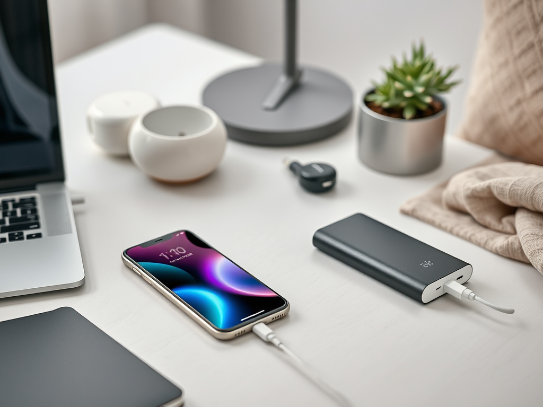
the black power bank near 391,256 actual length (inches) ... 5.6
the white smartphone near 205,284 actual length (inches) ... 5.6
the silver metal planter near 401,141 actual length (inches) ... 3.5
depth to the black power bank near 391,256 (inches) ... 33.7
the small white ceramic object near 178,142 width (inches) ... 4.0
